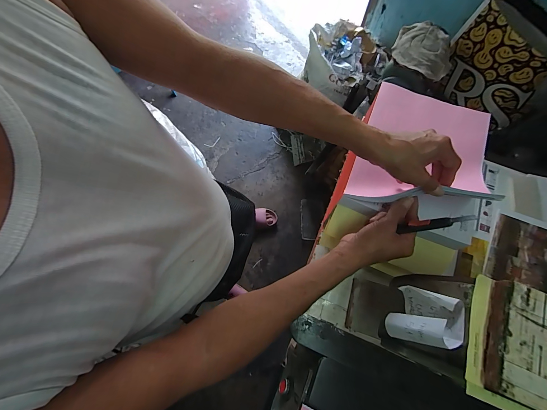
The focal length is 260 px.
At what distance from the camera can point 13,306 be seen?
141mm

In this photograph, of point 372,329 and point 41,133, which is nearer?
point 41,133

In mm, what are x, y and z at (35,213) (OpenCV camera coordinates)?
(-142, 5, 151)

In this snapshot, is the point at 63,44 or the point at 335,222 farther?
the point at 335,222

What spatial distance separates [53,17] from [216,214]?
0.264 m

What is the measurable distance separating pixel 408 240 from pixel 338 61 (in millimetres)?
1093

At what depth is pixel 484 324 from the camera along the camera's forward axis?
0.844 feet

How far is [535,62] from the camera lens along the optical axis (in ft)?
2.350

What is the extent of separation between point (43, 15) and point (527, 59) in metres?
1.073

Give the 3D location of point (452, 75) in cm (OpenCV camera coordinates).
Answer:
(65.0, -47.1, 92.9)

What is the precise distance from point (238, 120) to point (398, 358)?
1.669 metres

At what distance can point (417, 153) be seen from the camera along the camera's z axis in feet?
1.073

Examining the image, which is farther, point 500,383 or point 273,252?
point 273,252

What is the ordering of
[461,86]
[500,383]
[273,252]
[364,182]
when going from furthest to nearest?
[273,252]
[461,86]
[364,182]
[500,383]

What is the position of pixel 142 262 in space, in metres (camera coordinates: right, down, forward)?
(-0.118, 0.052, 0.230)

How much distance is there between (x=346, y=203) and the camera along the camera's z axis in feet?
1.501

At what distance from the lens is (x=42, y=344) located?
0.153 meters

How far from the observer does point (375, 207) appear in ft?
1.423

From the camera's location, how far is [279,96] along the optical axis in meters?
0.334

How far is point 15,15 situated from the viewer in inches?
5.68

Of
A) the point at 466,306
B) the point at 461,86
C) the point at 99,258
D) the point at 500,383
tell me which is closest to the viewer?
the point at 99,258

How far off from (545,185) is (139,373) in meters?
0.868

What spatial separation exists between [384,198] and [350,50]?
106.0cm
